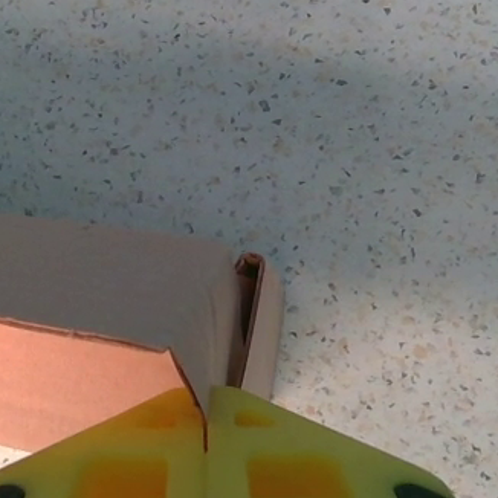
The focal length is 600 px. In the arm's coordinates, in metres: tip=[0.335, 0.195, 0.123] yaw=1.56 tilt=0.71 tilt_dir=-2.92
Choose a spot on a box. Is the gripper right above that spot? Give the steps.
Box: at (14, 330)
Going straight down, the gripper lands at: (271, 374)
Gap right in the image ≈ -0.030 m
Gap up in the image ≈ 0.015 m
Image right, in the arm's axes = (cos(yaw), sin(yaw)) = (cos(1.56), sin(1.56)) = (0.011, 1.000)
Image up, in the arm's axes = (-sin(yaw), cos(yaw)) = (-1.000, 0.011)
Move = gap right · image right + gap up · image up = -0.030 · (0.011, 1.000) + 0.015 · (-1.000, 0.011) = (-0.015, -0.030) m
Target = tip + move = (0.335, 0.195) + (-0.015, -0.030) = (0.320, 0.165) m
Distance to move = √((-0.015)² + (-0.030)²) = 0.034 m
Lined up (within 0.02 m)? 0.034 ≥ 0.02, so no
